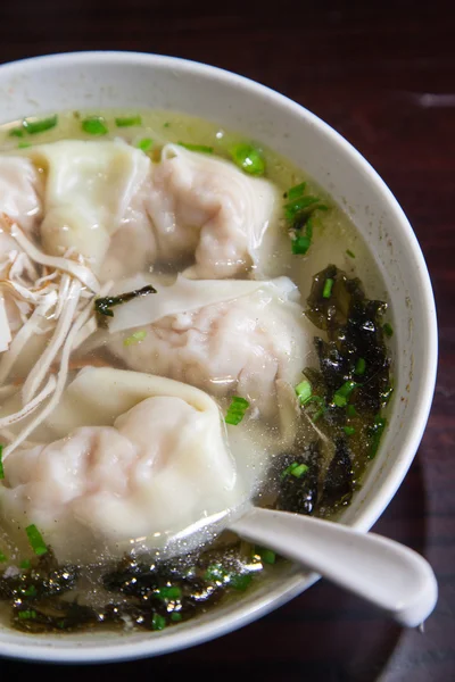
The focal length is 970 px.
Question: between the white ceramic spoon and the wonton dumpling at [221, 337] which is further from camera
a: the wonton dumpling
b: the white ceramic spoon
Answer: a

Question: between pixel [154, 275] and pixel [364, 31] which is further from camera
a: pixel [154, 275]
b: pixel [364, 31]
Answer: b

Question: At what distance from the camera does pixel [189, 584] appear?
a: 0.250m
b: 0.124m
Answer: a

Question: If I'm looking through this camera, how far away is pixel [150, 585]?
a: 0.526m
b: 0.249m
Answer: b

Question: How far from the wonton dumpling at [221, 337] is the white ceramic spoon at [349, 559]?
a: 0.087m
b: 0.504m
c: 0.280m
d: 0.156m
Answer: a

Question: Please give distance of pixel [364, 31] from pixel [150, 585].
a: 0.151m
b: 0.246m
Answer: b

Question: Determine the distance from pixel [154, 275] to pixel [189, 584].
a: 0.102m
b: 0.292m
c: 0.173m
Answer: a

